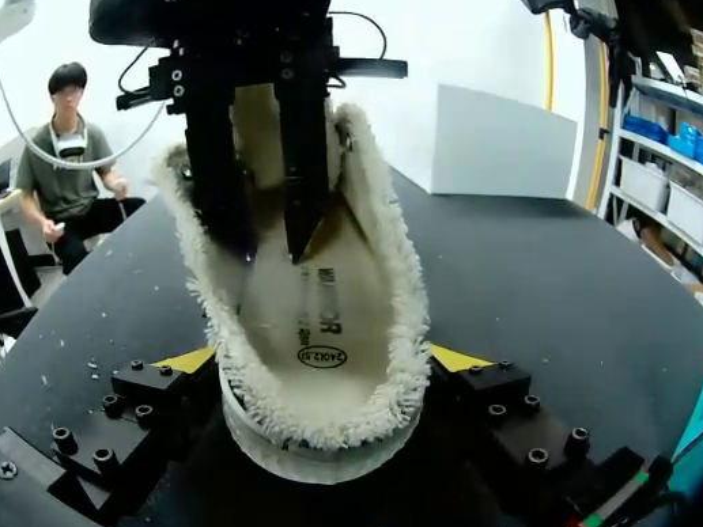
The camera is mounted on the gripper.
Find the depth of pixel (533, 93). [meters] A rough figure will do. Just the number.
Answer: 1.37
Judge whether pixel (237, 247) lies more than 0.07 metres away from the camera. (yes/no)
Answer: yes
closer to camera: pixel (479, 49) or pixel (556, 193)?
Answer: pixel (556, 193)
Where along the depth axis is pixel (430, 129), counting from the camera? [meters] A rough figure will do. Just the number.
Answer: 0.32
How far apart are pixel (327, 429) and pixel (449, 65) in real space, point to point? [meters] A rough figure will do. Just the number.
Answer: 1.76
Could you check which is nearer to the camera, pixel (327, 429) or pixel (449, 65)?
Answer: pixel (327, 429)
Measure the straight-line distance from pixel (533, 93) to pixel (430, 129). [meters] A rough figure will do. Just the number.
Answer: 1.81
